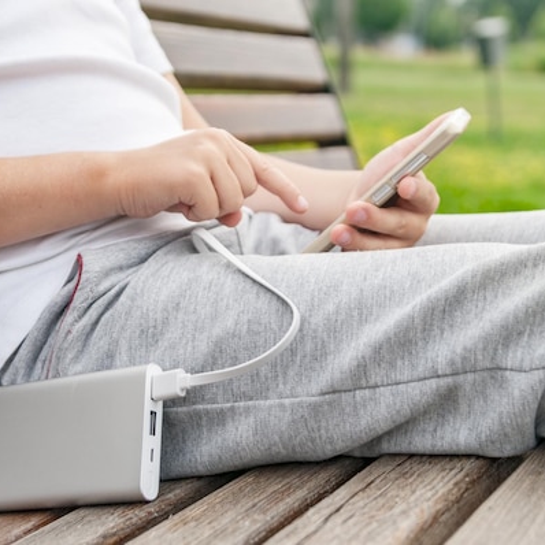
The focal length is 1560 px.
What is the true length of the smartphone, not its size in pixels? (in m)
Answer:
0.143 m
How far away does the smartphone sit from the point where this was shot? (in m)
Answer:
1.041 m
